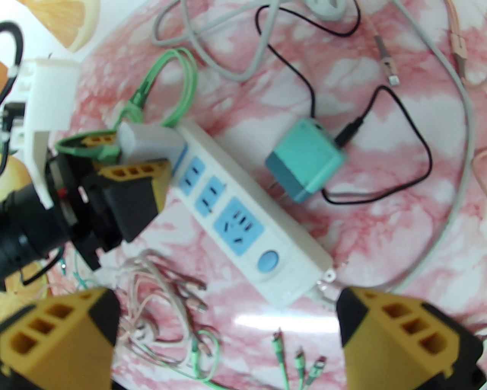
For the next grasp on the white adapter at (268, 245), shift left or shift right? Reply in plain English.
It's right for the white adapter at (268, 245).
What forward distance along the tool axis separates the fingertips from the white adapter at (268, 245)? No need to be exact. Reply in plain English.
The white adapter at (268, 245): 3 inches.
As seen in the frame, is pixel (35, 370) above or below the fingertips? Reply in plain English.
In the frame, pixel (35, 370) is below the fingertips.
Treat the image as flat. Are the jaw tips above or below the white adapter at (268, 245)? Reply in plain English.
In the image, the jaw tips are below the white adapter at (268, 245).
